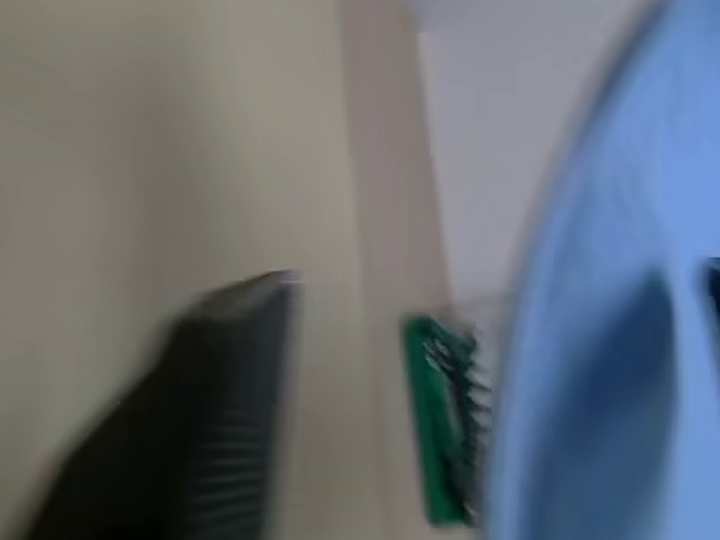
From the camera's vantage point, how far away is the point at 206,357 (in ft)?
0.257

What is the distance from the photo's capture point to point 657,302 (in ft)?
0.334

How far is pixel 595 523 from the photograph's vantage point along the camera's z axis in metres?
0.092

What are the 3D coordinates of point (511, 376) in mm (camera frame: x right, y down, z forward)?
(16, 11, 80)

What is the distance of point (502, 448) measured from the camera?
0.257 feet

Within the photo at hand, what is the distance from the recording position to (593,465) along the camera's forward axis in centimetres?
9.2

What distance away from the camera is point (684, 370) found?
10.4 cm

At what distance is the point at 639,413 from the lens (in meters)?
0.099

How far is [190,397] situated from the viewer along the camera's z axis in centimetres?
7.3

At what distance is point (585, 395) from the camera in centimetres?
9.1
